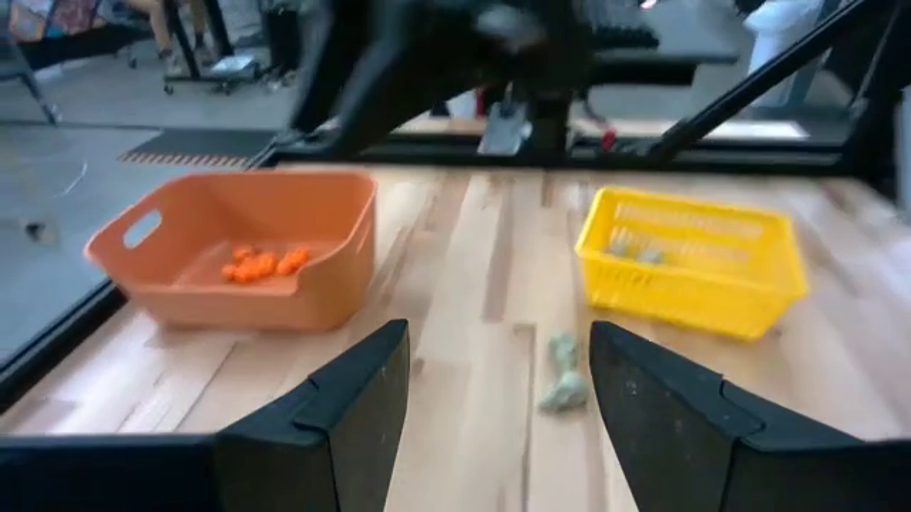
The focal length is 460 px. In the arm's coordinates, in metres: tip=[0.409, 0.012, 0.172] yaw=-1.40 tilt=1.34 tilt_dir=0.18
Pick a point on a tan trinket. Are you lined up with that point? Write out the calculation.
Tan trinket: at (562, 376)
Where the gripper would land, going straight down: below the picture
Error right in the picture ≈ 0.052 m
Error up in the picture ≈ 0.132 m
Picture right, in the arm's axes = (cos(yaw), sin(yaw)) = (cos(-1.40), sin(-1.40)) = (0.170, -0.985)
Picture up, in the arm's axes = (-sin(yaw), cos(yaw)) = (0.985, 0.170)
Move = error right * picture right + error up * picture up = 0.052 * (0.170, -0.985) + 0.132 * (0.985, 0.170) = (0.139, -0.029) m
New position = tip + move = (0.409, 0.012) + (0.139, -0.029) = (0.548, -0.017) m
Length of the move = sqrt(0.139^2 + (-0.029)^2) = 0.142 m
Lined up (within 0.02 m)? 0.142 >= 0.02, so no
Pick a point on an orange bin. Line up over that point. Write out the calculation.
Orange bin: at (235, 248)
Where the gripper would land, going straight down: below the picture
Error right in the picture ≈ -0.240 m
Error up in the picture ≈ 0.306 m
Picture right, in the arm's axes = (cos(yaw), sin(yaw)) = (cos(-1.40), sin(-1.40)) = (0.170, -0.985)
Picture up, in the arm's axes = (-sin(yaw), cos(yaw)) = (0.985, 0.170)
Move = error right * picture right + error up * picture up = -0.240 * (0.170, -0.985) + 0.306 * (0.985, 0.170) = (0.261, 0.288) m
New position = tip + move = (0.409, 0.012) + (0.261, 0.288) = (0.670, 0.300) m
Length of the move = sqrt(0.261^2 + 0.288^2) = 0.389 m
Already lined up (within 0.02 m)? 0.389 >= 0.02, so no
